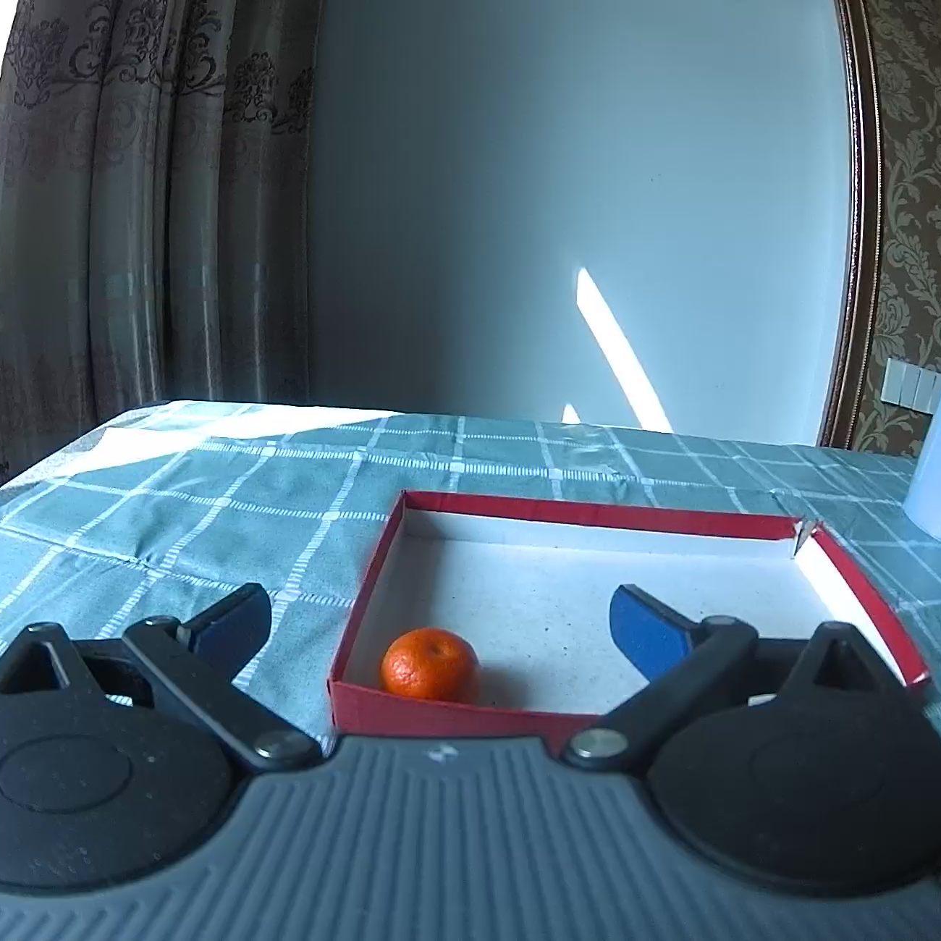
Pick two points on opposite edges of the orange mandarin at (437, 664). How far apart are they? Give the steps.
Physical size ≈ 4.3 cm
Edge pixels: (380, 660), (478, 668)
Size in pixels = √((478 - 380)² + (668 - 660)²) = 98 px
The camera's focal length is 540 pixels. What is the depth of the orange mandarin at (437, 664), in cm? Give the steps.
Depth = focal length · physical size / size in pixels = 540 · 4.3 / 98 = 23.7 cm
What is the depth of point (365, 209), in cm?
116.6
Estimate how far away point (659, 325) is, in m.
1.045
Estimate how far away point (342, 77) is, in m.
1.065
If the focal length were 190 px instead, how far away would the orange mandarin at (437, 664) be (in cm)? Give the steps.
Depth = focal length · physical size / size in pixels = 190 · 4.3 / 98 = 8.3 cm
